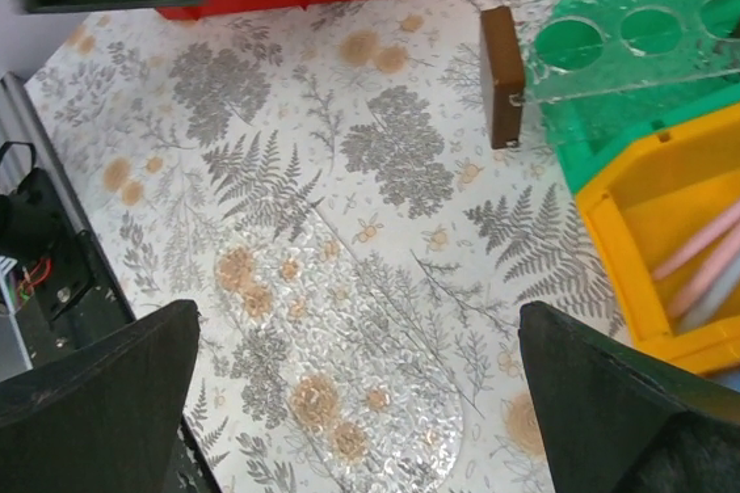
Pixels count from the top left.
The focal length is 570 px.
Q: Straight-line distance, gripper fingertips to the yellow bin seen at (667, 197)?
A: Close to 318 millimeters.
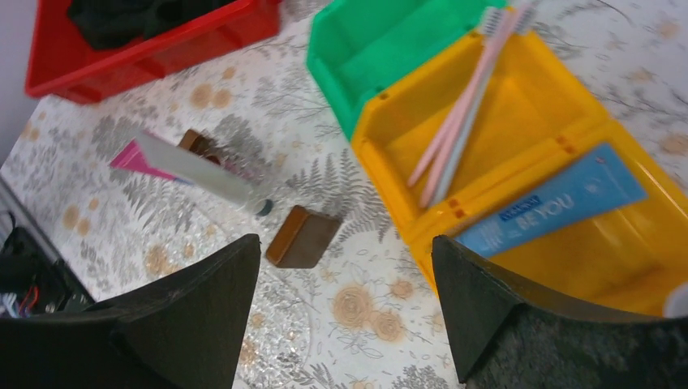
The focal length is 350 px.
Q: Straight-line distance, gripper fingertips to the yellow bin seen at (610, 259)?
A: Close to 260 millimeters.
